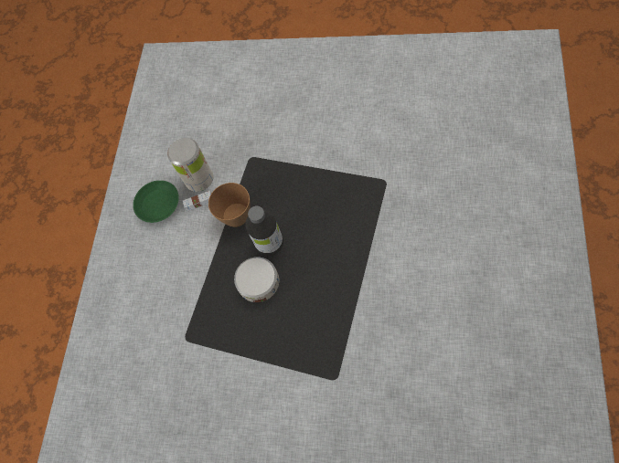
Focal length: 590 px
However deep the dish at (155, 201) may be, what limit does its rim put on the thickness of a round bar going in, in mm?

98mm.

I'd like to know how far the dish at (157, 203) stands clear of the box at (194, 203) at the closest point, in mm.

8mm.

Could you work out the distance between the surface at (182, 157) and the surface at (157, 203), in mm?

153mm.

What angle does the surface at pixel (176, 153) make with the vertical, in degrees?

90°.

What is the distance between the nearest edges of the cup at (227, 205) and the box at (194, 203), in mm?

29mm.

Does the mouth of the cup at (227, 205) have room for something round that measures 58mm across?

Yes.

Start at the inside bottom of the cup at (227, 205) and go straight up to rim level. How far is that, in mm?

63mm.

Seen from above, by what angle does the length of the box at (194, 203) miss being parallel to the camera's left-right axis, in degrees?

19°.

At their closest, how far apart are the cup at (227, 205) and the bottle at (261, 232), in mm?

27mm.

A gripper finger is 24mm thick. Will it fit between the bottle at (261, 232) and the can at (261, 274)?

No.

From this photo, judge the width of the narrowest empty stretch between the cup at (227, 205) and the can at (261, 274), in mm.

81mm.

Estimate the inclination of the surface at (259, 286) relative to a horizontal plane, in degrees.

0°.

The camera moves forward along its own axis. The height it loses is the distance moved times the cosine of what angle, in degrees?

25°.

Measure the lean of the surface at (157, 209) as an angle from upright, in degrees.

90°.

